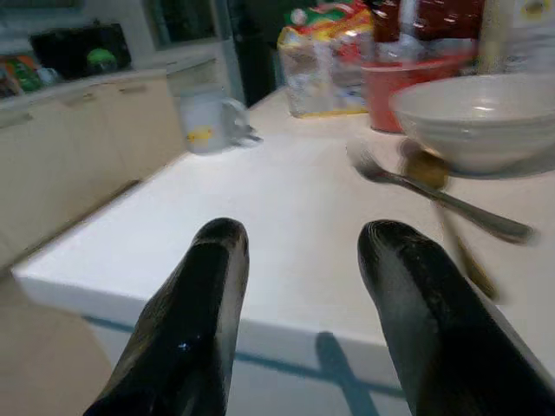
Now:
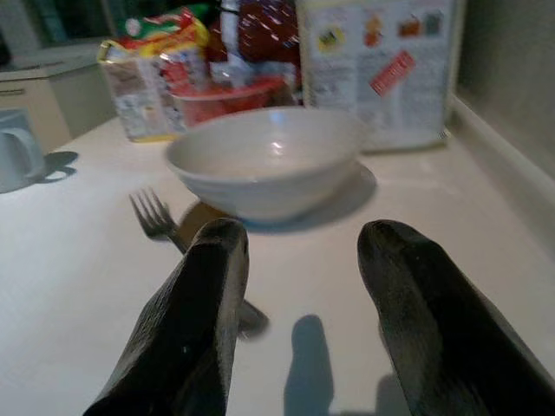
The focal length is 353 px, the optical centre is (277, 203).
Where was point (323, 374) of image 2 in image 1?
out of view
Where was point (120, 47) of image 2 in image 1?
[296, 32]
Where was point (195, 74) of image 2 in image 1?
[366, 54]
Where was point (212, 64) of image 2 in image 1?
[381, 45]
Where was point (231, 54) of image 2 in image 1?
[403, 33]
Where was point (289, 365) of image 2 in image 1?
out of view
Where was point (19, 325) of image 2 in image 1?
[308, 231]
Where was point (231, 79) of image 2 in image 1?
[398, 57]
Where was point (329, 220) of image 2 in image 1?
[544, 169]
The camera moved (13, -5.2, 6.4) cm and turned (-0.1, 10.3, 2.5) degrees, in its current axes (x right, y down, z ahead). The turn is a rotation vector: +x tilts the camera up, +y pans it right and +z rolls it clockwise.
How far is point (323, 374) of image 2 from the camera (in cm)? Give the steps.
Match in image 1: out of view, so can't triangulate
Depth by eye ~ 16.1 cm
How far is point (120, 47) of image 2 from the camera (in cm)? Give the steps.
Match in image 1: (296, 32)
Lens distortion: small
Corrected for the turn = (296, 32) rotated by (0.1, -10.3, -2.5) degrees = (225, 31)
Disparity in x = 225 - 120 = 105 px
Pixels from centre = 225 - 277 = -52 px
Depth = (focal length * move right - pixels from centre * move ahead) / disparity = (353 * 13 - (-52) * 6.4) / 105 = (4589 - (-332.8)) / 105 = 4921.8 / 105 = 46.9 cm
